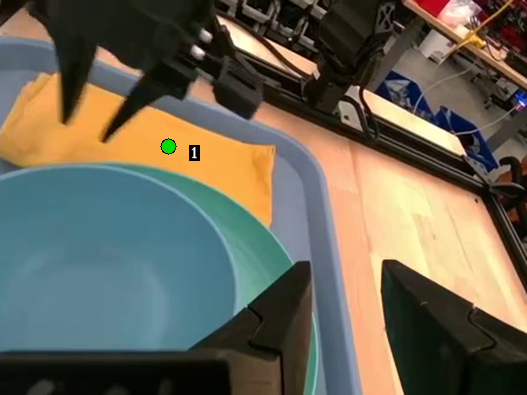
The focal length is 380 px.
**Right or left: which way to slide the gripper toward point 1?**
left

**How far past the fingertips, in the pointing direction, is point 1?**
~274 mm

